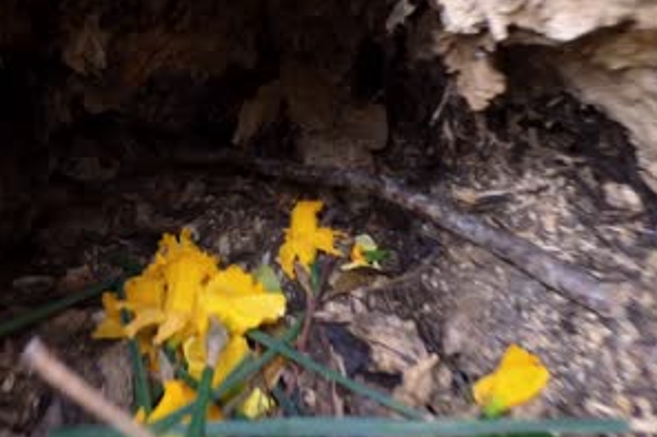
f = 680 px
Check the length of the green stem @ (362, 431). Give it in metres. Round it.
0.19 metres
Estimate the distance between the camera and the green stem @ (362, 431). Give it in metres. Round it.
0.22 metres
